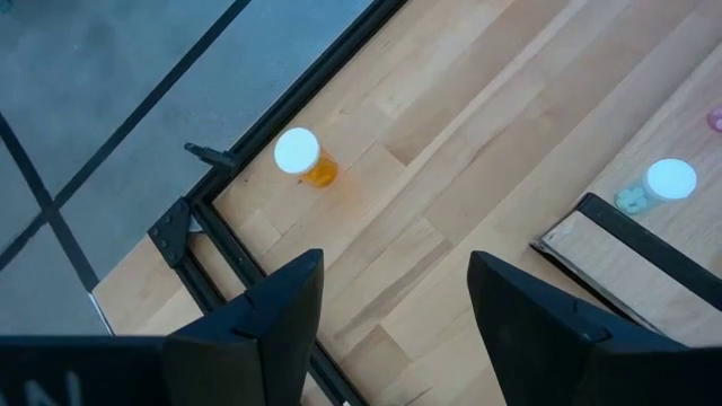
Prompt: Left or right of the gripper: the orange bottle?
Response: Left, judging by the image.

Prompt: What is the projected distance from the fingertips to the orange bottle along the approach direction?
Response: 24.2 cm or so.

